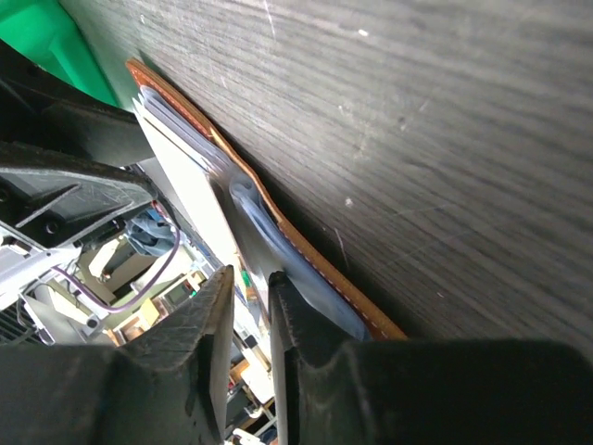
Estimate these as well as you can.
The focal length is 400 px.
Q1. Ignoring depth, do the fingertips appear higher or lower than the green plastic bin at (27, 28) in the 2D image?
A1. lower

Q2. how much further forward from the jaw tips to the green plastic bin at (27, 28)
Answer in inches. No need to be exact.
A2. roughly 7 inches

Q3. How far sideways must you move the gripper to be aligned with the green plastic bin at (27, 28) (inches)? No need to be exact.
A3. left 6 inches

